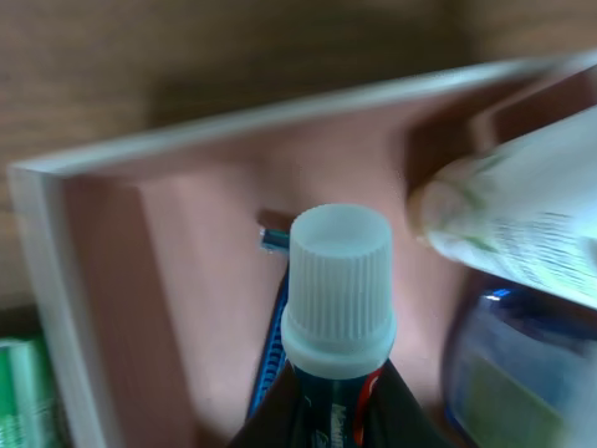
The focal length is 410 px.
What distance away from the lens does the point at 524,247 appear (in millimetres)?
114

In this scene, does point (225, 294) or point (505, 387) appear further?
point (225, 294)

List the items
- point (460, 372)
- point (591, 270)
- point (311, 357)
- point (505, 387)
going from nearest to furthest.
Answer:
1. point (311, 357)
2. point (591, 270)
3. point (505, 387)
4. point (460, 372)

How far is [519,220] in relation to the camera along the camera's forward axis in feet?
0.367

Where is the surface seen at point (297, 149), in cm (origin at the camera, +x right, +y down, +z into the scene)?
(0.0, -3.8, 20.9)

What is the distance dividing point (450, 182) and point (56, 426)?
0.217 meters

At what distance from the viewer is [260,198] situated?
8.29 inches

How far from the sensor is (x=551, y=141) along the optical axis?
10.3 centimetres

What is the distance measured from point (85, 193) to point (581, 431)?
0.184 m

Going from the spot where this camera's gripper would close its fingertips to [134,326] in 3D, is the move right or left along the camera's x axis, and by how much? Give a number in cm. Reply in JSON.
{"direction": "left", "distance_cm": 7.3}

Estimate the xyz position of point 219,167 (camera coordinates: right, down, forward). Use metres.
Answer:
(-0.040, -0.029, 0.209)

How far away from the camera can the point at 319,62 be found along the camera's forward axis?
0.688ft

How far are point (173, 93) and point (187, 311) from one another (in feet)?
0.363

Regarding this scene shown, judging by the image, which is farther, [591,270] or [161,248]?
[161,248]

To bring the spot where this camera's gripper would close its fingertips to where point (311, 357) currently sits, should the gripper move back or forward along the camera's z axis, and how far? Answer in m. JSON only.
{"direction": "back", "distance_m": 0.025}

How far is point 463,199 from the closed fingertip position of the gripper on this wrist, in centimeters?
8.5

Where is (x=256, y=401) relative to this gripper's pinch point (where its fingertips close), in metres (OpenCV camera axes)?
(-0.028, 0.059, 0.119)

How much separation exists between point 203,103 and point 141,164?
5.3 cm

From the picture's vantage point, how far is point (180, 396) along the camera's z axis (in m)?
0.208

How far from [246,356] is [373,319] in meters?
0.161

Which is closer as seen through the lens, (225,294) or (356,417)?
(356,417)

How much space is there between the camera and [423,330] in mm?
216

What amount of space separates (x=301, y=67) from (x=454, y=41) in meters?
0.084

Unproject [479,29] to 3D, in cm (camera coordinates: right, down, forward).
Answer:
(9.9, -10.6, 21.2)

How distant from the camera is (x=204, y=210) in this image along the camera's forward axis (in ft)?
0.690

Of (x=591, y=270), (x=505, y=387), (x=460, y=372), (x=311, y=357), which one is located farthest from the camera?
(x=460, y=372)

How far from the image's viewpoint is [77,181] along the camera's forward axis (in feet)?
0.478
